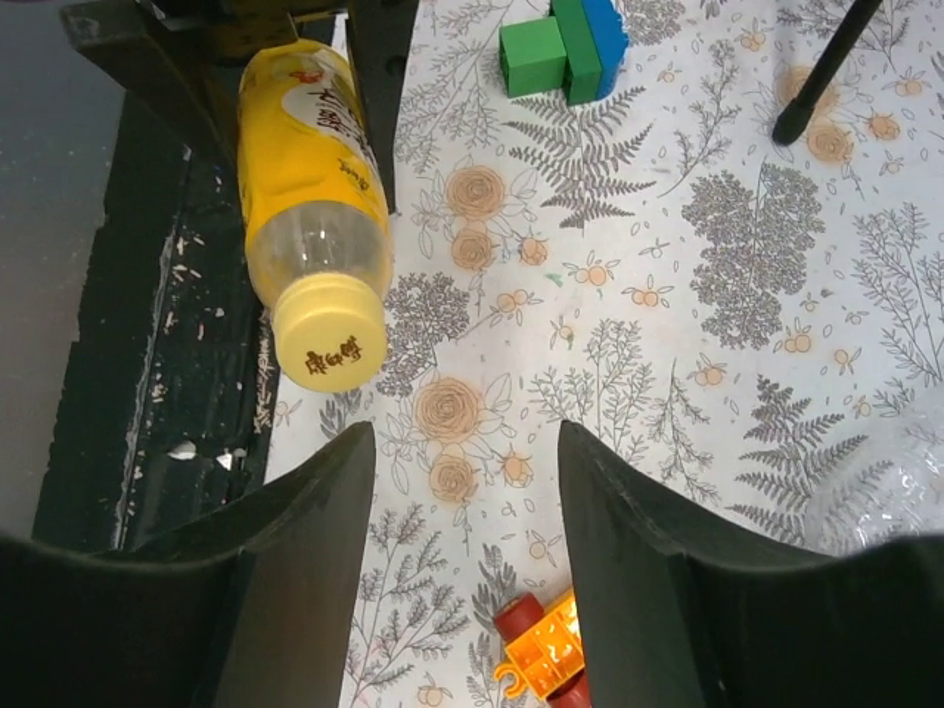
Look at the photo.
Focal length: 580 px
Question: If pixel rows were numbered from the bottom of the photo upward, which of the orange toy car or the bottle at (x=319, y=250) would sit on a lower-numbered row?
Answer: the orange toy car

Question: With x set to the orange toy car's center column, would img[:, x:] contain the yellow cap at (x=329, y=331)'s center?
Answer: no

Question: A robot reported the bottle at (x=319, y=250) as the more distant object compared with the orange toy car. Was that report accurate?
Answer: no

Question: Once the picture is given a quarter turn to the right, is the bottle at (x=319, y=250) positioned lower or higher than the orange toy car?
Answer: higher

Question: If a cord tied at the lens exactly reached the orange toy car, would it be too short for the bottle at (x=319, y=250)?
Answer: no

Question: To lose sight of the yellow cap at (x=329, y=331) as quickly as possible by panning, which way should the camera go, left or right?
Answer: right

